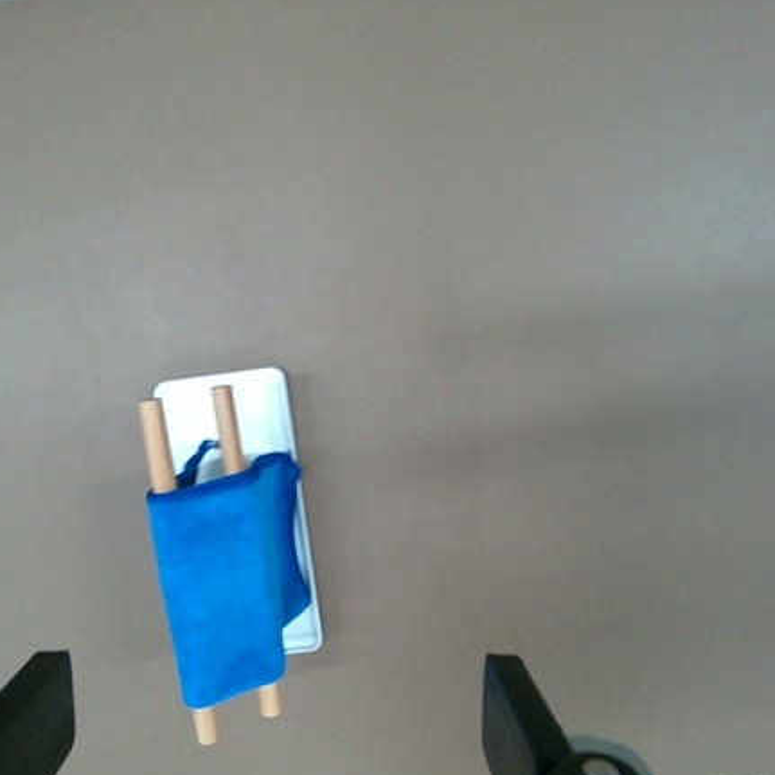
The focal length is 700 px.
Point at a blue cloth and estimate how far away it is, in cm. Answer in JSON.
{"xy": [234, 587], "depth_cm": 46.8}
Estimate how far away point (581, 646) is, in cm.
58.1
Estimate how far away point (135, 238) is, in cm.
55.4
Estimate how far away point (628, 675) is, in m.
0.583
